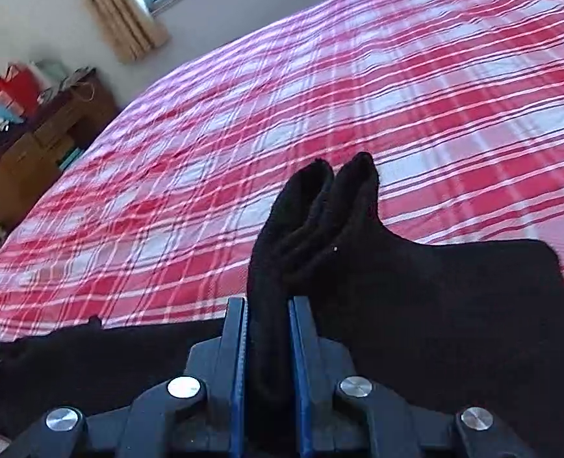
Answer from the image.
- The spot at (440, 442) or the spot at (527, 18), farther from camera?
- The spot at (527, 18).
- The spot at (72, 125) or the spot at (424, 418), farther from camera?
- The spot at (72, 125).
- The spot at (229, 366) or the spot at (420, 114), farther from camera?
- The spot at (420, 114).
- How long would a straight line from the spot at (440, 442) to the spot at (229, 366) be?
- 0.050 m.
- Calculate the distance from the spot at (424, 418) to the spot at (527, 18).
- 0.672 m.
